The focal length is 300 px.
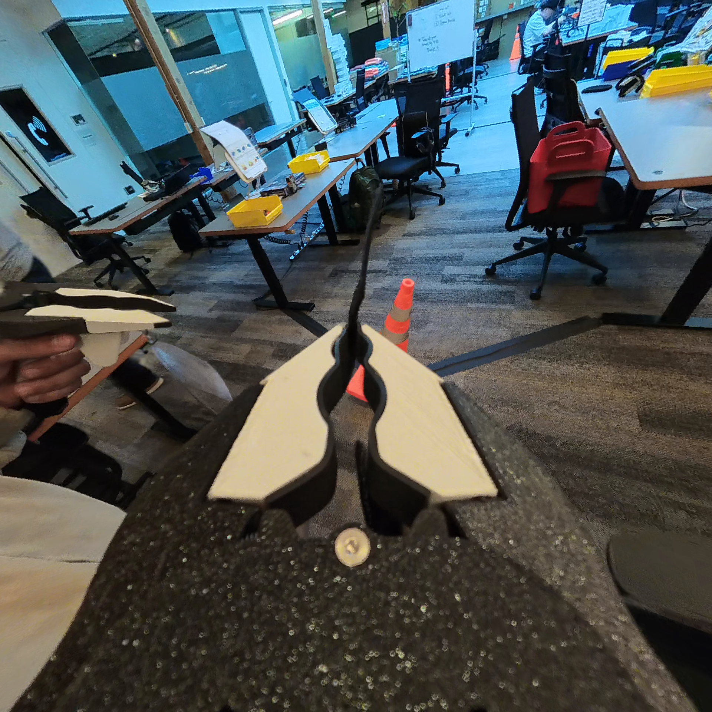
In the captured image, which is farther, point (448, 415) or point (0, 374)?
point (0, 374)

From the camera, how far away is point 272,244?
3.589 meters

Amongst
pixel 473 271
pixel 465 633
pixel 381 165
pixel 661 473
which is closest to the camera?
pixel 465 633

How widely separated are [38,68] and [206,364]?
6290 mm

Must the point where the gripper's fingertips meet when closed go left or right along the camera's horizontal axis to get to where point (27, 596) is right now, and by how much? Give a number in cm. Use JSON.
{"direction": "left", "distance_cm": 23.7}

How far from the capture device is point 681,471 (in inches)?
44.96

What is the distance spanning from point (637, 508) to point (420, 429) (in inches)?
60.42

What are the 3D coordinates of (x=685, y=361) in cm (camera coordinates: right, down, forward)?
(158.2, 2.6, 143.6)

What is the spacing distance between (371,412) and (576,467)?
3.071ft

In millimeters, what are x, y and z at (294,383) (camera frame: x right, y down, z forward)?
(-19, 9, 94)

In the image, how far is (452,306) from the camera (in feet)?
6.846

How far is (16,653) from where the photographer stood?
0.194 m

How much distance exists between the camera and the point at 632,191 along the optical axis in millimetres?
2136

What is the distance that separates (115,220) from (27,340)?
345.8 cm

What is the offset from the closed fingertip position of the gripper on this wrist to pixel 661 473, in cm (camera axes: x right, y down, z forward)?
(118.1, 46.8, 100.1)

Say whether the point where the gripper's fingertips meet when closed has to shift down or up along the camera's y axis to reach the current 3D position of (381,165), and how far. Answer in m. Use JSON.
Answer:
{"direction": "up", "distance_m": 1.969}

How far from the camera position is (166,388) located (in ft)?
7.144

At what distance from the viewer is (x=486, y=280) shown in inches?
86.65

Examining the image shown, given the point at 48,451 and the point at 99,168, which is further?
the point at 99,168

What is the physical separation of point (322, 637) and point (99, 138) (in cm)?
742.5

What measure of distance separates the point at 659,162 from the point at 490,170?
9.181 feet

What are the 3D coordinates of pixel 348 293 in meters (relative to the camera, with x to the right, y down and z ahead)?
(-0.064, -0.526, 2.501)

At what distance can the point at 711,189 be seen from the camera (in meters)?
1.120

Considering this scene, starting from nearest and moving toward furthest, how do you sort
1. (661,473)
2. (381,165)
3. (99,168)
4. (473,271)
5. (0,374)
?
(0,374) → (661,473) → (473,271) → (381,165) → (99,168)

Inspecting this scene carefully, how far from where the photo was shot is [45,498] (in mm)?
291

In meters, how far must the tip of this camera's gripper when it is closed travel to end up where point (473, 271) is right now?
2.428

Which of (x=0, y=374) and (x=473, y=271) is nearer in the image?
(x=0, y=374)
